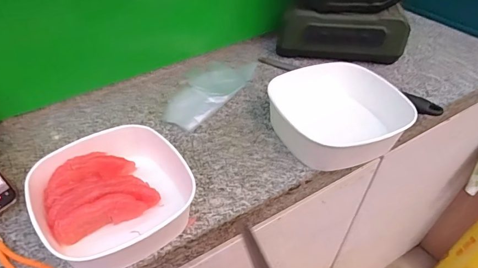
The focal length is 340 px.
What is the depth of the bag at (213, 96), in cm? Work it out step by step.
Endpoints: (179, 126), (254, 62)
Real size ≈ 16.0 cm
Apparent size = √((254 - 179)² + (126 - 62)²) = 99 px
Depth = focal length × real size / apparent size = 340 × 16.0 / 99 = 54.9 cm
